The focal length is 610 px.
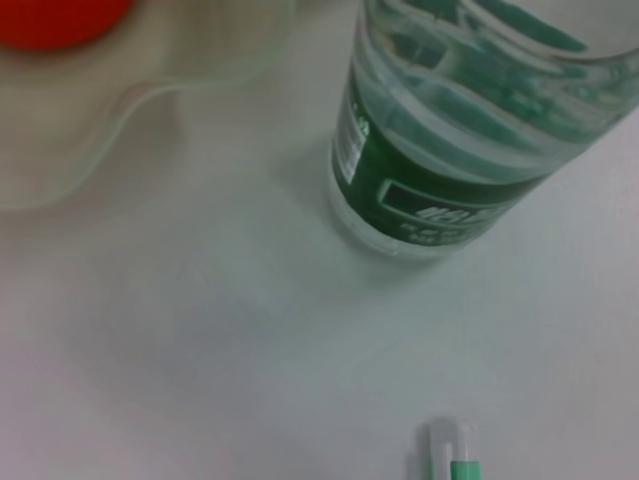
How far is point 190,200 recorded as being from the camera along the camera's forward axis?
0.703 feet

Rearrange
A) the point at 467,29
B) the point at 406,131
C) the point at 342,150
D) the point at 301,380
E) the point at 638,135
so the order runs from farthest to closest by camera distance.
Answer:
the point at 638,135 → the point at 301,380 → the point at 342,150 → the point at 406,131 → the point at 467,29

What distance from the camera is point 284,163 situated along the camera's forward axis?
219 mm

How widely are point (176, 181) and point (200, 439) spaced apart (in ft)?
0.288

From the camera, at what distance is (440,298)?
210 millimetres

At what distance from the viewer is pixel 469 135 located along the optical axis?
0.118 meters

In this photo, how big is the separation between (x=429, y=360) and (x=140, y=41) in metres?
0.153

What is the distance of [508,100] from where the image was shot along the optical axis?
10.7cm

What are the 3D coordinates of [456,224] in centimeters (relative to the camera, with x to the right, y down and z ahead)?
(3.8, -0.5, 16.3)

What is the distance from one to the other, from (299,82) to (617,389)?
0.154m

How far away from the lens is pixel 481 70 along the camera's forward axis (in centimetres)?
10.4

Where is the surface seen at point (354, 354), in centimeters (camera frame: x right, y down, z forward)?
(1.4, 3.8, 20.4)

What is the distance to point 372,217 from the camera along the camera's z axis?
0.179m

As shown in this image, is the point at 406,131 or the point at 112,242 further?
the point at 112,242

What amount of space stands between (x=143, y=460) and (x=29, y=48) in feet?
0.471

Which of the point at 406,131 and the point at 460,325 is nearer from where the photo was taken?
the point at 406,131

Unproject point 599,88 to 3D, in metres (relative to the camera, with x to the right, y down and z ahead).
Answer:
(0.047, -0.025, 0.102)

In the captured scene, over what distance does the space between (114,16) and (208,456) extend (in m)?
0.152

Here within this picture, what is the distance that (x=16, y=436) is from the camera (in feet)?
0.630

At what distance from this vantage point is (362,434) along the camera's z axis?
0.198 meters

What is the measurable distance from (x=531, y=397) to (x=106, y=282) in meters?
0.147

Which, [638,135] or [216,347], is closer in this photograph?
[216,347]

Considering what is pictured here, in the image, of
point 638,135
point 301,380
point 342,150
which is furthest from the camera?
point 638,135
